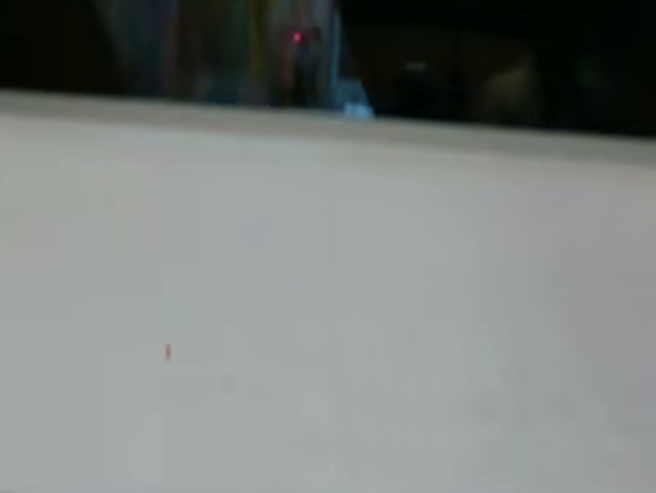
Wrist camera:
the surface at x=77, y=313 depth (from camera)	0.718 meters
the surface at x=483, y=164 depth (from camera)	0.657 meters
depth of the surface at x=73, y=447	0.748 meters
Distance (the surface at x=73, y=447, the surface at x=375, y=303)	0.319 meters
